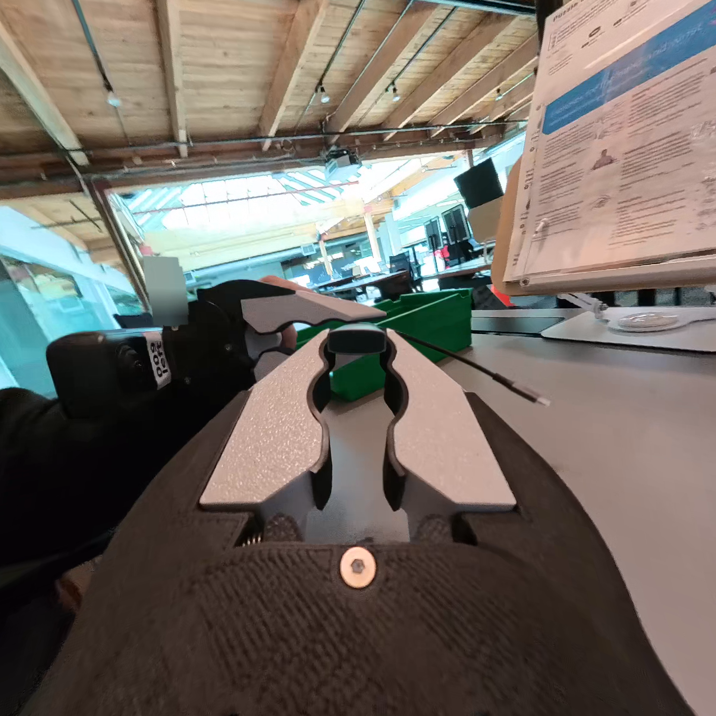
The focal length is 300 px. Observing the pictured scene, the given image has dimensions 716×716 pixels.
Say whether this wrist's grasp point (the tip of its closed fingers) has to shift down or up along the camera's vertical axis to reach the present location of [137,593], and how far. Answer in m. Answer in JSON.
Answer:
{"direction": "down", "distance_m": 0.053}

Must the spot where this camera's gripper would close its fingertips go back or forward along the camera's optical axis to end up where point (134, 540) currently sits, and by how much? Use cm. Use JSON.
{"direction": "back", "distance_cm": 9.6}

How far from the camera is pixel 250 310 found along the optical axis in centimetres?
21.2

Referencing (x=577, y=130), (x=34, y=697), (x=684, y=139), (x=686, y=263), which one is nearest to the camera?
(x=34, y=697)

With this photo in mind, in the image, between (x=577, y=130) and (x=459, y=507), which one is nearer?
(x=459, y=507)

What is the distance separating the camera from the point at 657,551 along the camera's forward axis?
6.33 inches

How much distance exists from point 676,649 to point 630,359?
32.4 centimetres

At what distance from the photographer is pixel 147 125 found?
13.065 ft

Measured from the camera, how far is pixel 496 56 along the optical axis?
465.0cm

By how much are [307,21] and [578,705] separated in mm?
4398

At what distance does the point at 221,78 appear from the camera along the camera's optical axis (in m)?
3.562

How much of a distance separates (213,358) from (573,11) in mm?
713

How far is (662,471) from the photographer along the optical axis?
20.5 cm

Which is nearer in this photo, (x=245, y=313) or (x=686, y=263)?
(x=245, y=313)

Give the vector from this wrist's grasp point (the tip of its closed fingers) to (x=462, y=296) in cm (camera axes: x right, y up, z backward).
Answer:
(18.8, 9.7, -38.9)

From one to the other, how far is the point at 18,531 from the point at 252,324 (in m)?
0.284

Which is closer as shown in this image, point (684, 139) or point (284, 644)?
point (284, 644)

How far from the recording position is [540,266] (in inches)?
16.51

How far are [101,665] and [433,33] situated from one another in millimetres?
5672

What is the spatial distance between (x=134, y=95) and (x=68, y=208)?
2716 mm

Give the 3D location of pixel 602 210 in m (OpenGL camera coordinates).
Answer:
(0.301, 0.182, -0.370)

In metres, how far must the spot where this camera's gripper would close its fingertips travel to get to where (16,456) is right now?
0.319

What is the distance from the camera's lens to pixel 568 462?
23.4 centimetres

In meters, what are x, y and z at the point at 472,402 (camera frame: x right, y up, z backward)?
(0.034, -0.013, -0.090)

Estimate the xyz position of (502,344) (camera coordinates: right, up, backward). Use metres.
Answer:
(0.249, 0.024, -0.518)

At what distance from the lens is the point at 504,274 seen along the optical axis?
1.564ft

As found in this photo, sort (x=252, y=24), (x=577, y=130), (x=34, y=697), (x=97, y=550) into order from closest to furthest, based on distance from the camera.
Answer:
(x=34, y=697) → (x=97, y=550) → (x=577, y=130) → (x=252, y=24)
